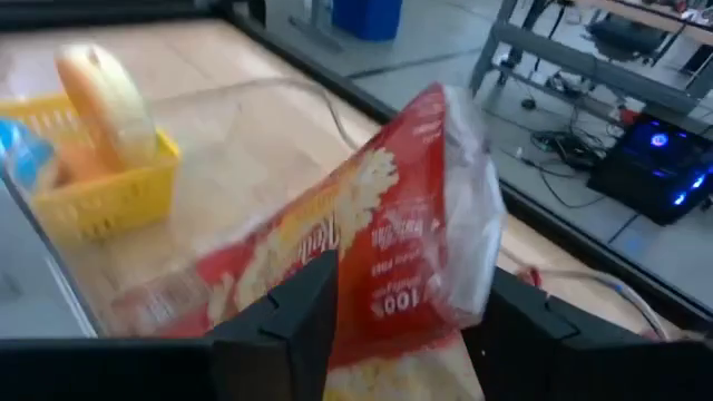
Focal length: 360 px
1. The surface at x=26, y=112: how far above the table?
0.052 m
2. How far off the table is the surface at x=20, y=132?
0.066 m
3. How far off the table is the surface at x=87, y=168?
0.034 m
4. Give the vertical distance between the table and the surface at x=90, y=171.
0.033 m
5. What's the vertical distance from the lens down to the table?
0.214 m
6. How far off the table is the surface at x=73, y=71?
0.099 m
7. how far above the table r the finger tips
0.131 m
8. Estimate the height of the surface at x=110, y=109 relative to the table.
0.087 m
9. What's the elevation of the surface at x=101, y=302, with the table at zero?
0.000 m
